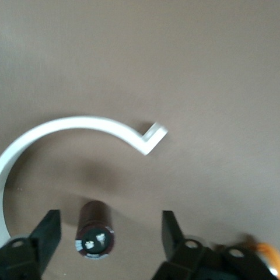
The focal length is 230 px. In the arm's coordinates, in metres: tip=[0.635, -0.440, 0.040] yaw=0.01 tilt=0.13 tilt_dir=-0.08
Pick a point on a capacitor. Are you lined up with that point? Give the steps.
Capacitor: at (95, 229)
Spot straight below the gripper: (110, 226)
Gap right in the picture: about -0.011 m
Gap up in the picture: about 0.000 m
Picture right, in the arm's axes = (cos(yaw), sin(yaw)) = (cos(0.01), sin(0.01)) = (1.000, 0.010)
Picture up, in the arm's axes = (-sin(yaw), cos(yaw)) = (-0.010, 1.000)
Move = gap right * picture right + gap up * picture up = -0.011 * (1.000, 0.010) + 0.000 * (-0.010, 1.000) = (-0.011, 0.000) m
New position = tip + move = (0.635, -0.440) + (-0.011, 0.000) = (0.624, -0.440) m
Length of the move = sqrt((-0.011)^2 + 0.000^2) = 0.011 m
Lined up (within 0.02 m)? 0.011 < 0.02, so yes
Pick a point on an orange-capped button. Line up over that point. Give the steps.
Orange-capped button: at (271, 261)
Spot straight below the gripper: (110, 226)
Gap right in the picture: about 0.147 m
Gap up in the picture: about -0.053 m
Picture right, in the arm's axes = (cos(yaw), sin(yaw)) = (cos(0.01), sin(0.01)) = (1.000, 0.010)
Picture up, in the arm's axes = (-sin(yaw), cos(yaw)) = (-0.010, 1.000)
Move = gap right * picture right + gap up * picture up = 0.147 * (1.000, 0.010) + (-0.053) * (-0.010, 1.000) = (0.148, -0.052) m
New position = tip + move = (0.635, -0.440) + (0.148, -0.052) = (0.783, -0.492) m
Length of the move = sqrt(0.148^2 + (-0.052)^2) = 0.157 m
Lined up already (within 0.02 m)? 0.157 >= 0.02, so no
